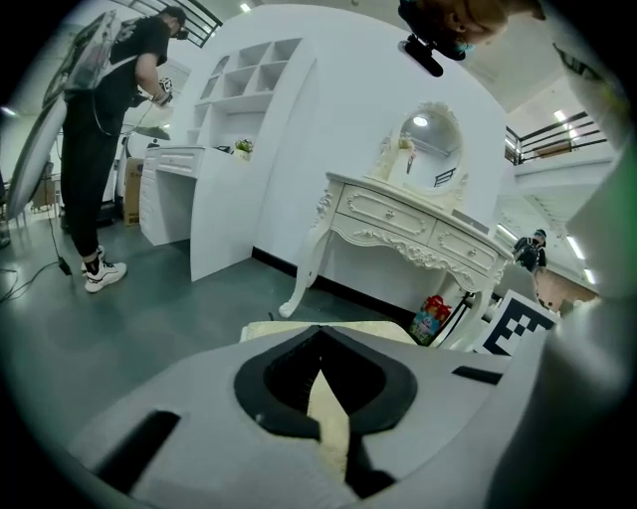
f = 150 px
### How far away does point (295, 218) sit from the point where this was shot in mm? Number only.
1115

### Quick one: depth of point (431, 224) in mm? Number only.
516

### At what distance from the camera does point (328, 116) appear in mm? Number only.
866

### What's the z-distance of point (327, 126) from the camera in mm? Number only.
889

